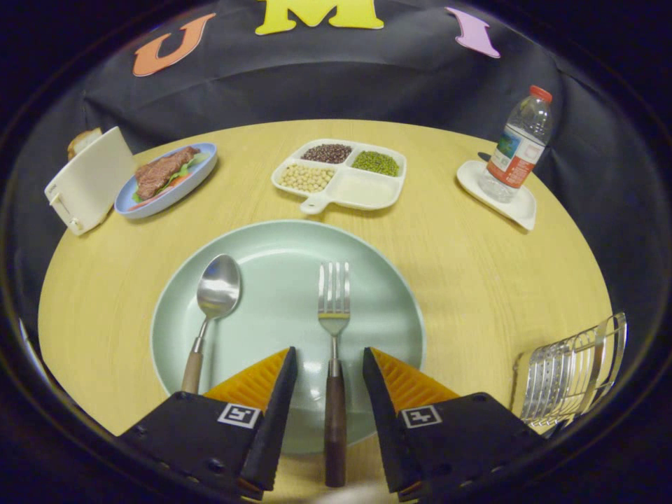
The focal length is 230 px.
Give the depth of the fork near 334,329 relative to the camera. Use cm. About 15.4 centimetres.
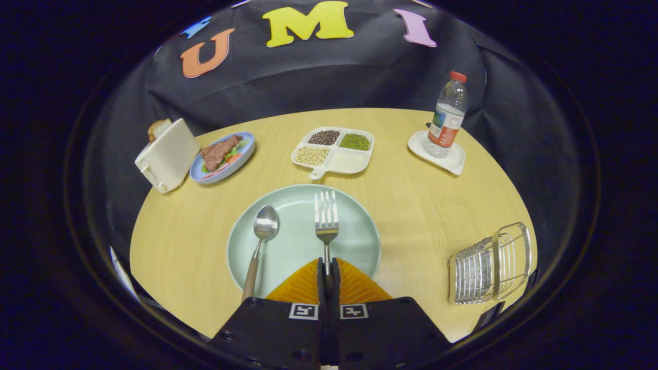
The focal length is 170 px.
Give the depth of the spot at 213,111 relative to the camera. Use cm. About 53.2 centimetres.
